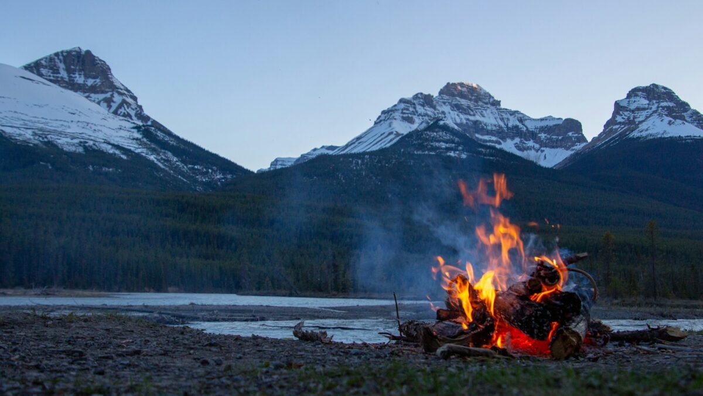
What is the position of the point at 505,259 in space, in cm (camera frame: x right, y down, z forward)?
(449, 180, 1756)

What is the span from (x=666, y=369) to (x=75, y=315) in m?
20.4

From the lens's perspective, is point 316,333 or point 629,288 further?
point 629,288

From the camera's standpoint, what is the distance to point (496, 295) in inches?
604

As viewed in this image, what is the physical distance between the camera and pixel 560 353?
539 inches

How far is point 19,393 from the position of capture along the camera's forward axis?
27.4ft

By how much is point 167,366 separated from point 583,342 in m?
10.1

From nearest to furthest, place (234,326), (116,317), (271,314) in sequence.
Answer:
(116,317) → (234,326) → (271,314)

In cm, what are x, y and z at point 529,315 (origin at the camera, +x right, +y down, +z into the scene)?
(427, 282, 1444)

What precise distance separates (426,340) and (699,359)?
578 centimetres

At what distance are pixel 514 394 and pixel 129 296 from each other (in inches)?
3113

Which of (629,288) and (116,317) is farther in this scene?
(629,288)

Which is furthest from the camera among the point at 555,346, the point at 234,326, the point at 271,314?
the point at 271,314

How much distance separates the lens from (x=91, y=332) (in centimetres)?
1848

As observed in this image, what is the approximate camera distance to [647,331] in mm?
18156

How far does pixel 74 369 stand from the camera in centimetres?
1080

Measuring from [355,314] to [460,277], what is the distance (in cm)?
3097

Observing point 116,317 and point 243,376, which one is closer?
point 243,376

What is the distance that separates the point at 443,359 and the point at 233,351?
515 centimetres

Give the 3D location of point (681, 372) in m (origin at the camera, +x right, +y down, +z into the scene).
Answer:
(4.85, 2.57, 8.84)

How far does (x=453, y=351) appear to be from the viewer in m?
12.7

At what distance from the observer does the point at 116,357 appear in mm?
12719

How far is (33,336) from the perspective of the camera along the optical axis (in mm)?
16375
